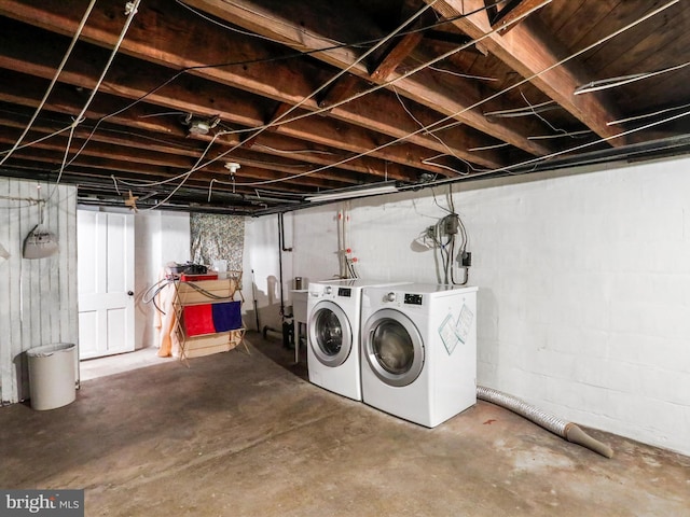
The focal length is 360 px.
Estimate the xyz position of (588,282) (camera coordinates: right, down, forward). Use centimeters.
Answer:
(176, 18, 258)

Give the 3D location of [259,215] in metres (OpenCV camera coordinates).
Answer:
(-1.36, -0.68, 5.68)

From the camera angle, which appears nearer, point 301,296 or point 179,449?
point 179,449

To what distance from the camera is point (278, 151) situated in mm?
2557

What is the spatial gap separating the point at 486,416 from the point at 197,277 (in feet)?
11.4

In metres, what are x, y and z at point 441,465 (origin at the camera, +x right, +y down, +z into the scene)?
(0.59, 1.27, 2.18)

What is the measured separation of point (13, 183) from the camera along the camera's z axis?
121 inches

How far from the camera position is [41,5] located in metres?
1.12

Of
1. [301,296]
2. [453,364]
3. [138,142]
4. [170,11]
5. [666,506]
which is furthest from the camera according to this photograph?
[301,296]

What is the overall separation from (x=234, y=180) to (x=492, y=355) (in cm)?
304

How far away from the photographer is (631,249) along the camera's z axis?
2406 millimetres

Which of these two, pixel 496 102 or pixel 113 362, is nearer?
pixel 496 102

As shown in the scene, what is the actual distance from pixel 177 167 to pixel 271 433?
7.85 feet

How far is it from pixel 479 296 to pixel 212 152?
98.5 inches

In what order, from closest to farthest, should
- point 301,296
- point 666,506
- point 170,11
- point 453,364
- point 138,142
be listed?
point 170,11 < point 666,506 < point 138,142 < point 453,364 < point 301,296

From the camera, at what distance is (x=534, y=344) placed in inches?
112

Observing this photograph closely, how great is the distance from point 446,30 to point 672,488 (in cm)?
262

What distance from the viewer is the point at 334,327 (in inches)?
134

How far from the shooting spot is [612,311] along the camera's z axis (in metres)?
2.48

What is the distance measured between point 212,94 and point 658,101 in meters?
2.56

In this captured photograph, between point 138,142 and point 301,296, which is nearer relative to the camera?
point 138,142

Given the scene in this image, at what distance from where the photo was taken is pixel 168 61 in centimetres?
135

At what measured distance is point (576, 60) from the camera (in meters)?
1.71
